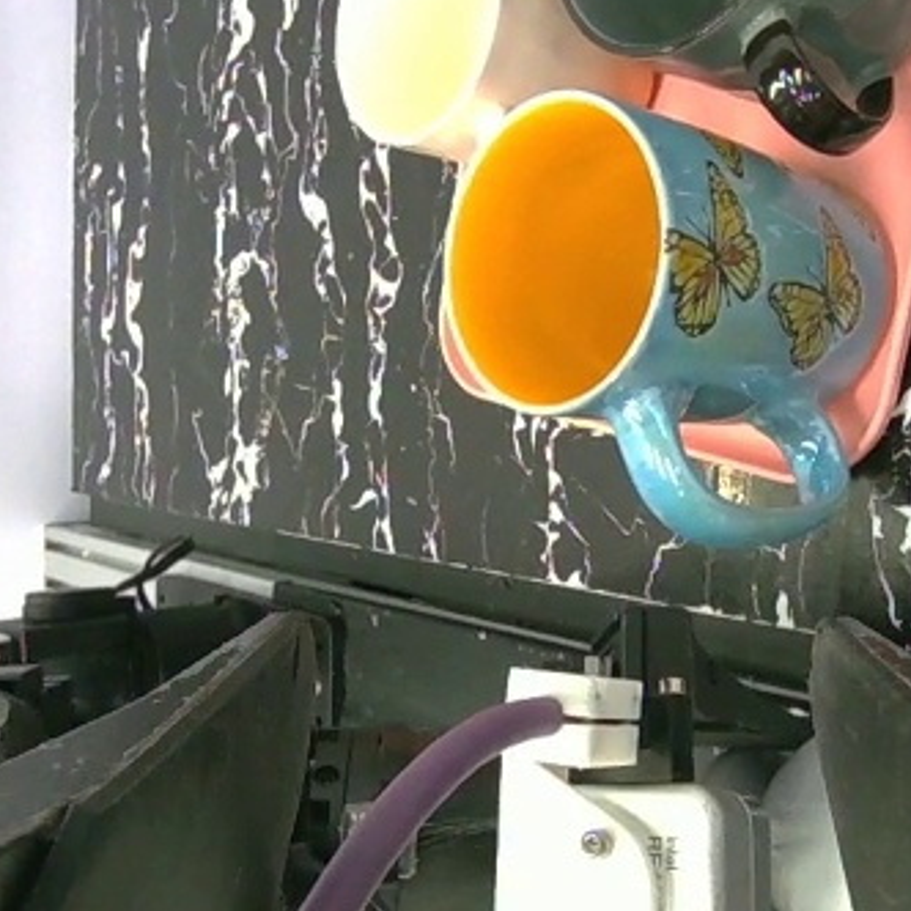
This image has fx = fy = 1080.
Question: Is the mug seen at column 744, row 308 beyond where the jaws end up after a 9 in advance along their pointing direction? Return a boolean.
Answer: False

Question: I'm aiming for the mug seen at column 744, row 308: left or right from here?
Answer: right

